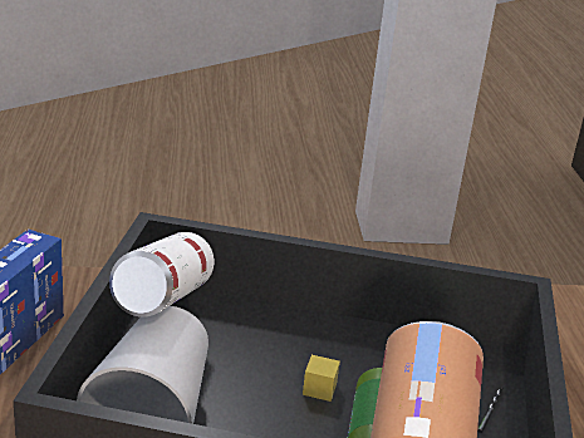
between the cup near <158, 355> and pixel <354, 234> which is further from camera
Answer in JSON. -> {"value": "pixel <354, 234>"}
I need the actual distance from the cup near <158, 355> to pixel <278, 185>, not the on-screen one. I need it in metres. Answer in JSON. -> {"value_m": 2.08}
Which is further off, pixel <278, 185> or the can near <428, 399>? Answer in JSON. -> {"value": "pixel <278, 185>"}
